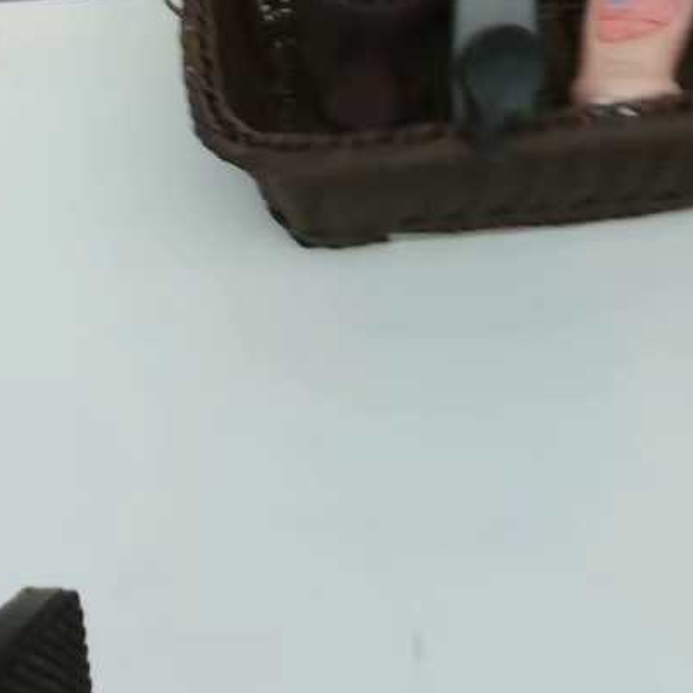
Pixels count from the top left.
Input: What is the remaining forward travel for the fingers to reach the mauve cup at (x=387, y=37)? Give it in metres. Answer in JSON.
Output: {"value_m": 0.362}
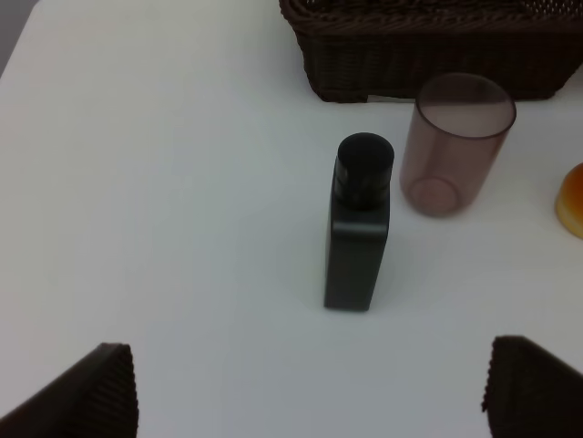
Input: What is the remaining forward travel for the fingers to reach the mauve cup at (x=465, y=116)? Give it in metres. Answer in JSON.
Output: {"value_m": 0.295}
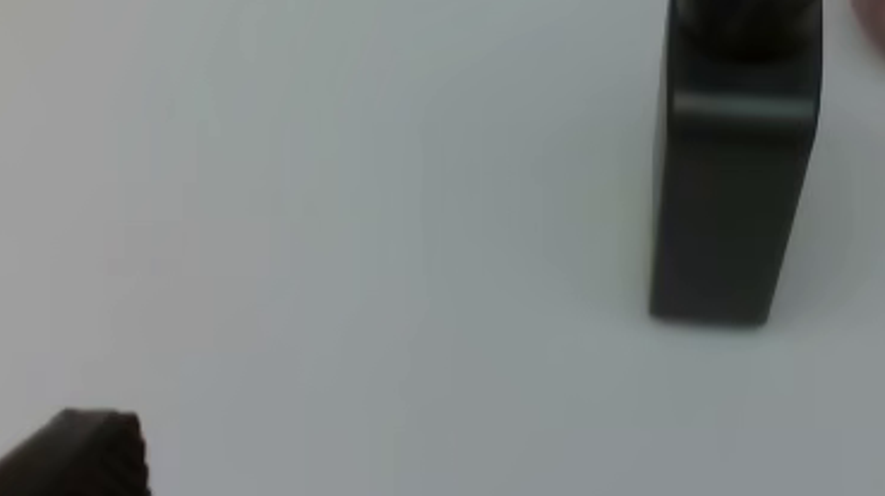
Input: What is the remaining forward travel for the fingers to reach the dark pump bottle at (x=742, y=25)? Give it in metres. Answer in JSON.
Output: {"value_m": 0.185}
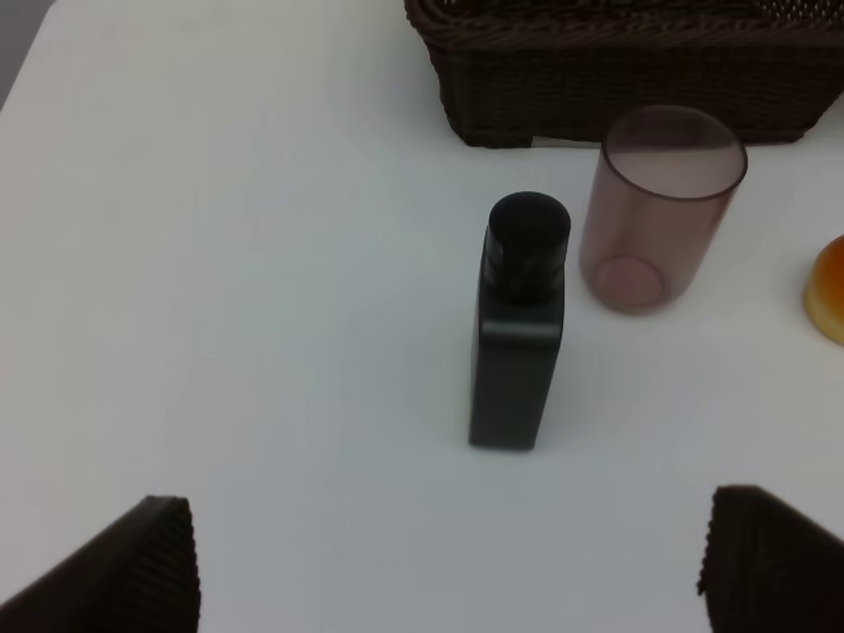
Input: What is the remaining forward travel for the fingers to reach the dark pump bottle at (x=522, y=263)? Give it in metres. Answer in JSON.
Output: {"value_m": 0.180}
